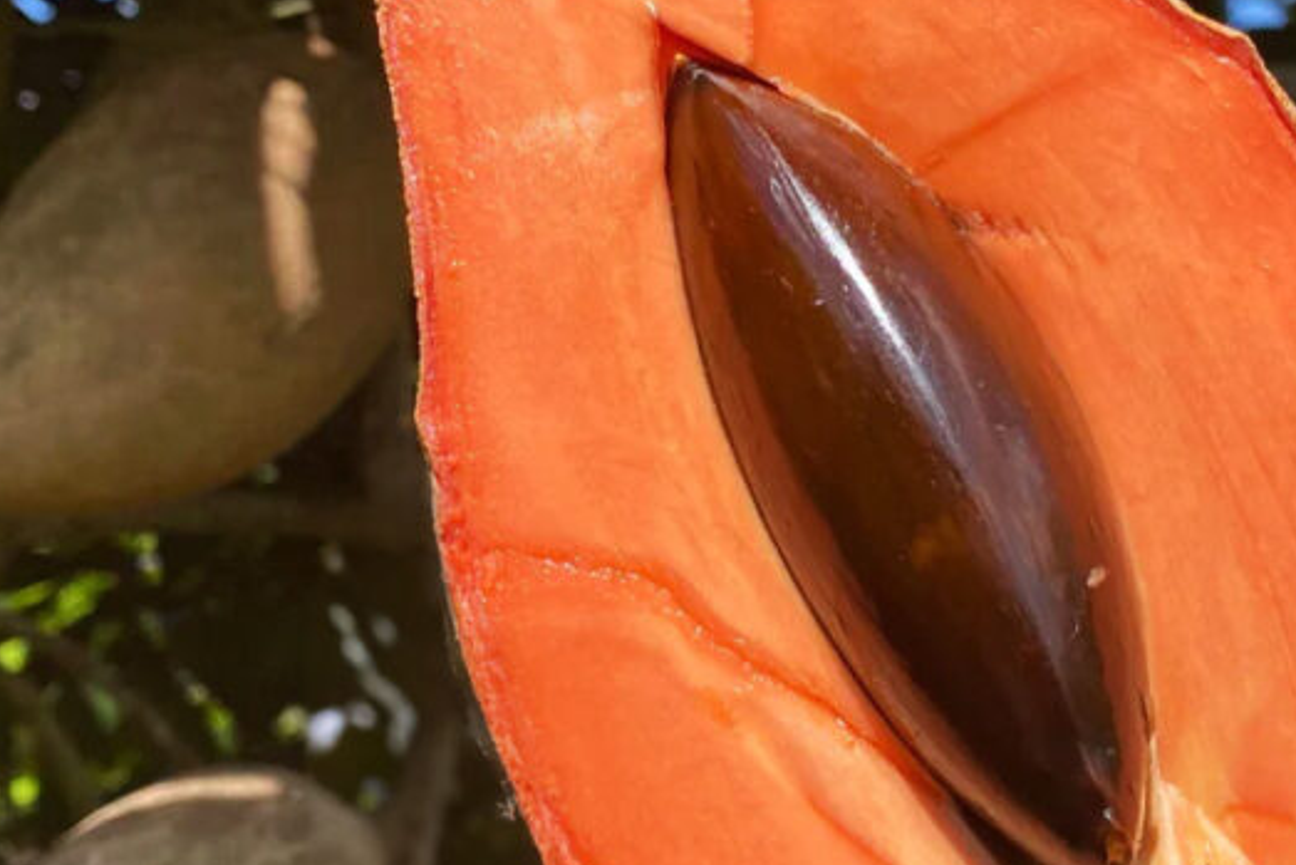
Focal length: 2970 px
Depth to the large brown seed, please. Tell me briefly. 260 millimetres or so.
what's the real distance the large brown seed seen at (915,464) to the surface at (469,102)
Tell me briefly. Looks like 50 millimetres.
How much is the distance from the surface at (1054,620) to the mamey sapote fruit seen at (1225,482)? Tell me briefly. That's roughly 19 millimetres.
i need the depth for the surface at (771,296)
Tell me briefly. Approximately 258 millimetres.
